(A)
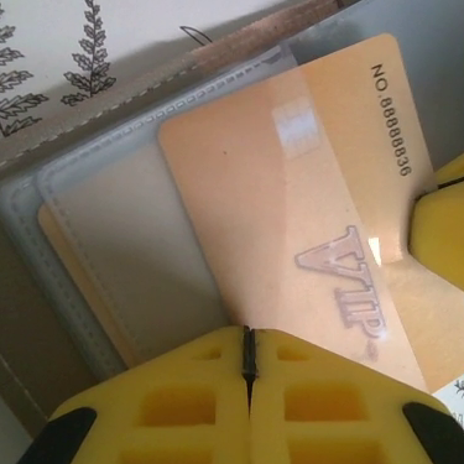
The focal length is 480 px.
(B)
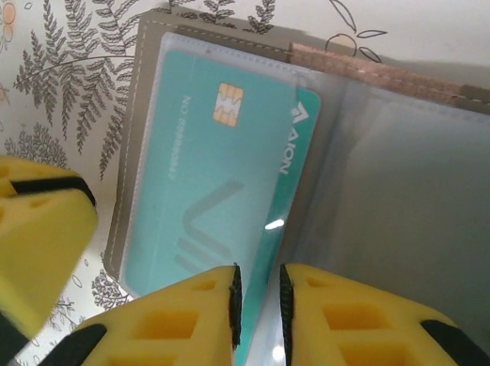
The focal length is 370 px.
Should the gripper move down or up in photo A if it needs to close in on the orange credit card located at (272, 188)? up
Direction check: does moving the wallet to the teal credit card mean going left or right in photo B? left
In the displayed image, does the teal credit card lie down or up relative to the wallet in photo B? up
